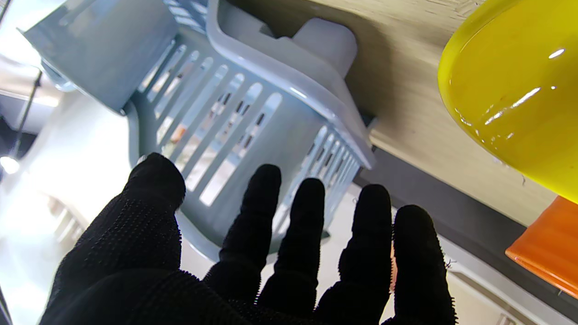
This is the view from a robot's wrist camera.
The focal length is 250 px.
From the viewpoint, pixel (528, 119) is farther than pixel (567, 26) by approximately 2.9 cm.
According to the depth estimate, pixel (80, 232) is 86.5 cm from the camera.
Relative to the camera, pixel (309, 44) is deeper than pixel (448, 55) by 11.6 cm.
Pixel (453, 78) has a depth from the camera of 9.4 cm.
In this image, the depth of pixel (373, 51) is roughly 20.9 cm.
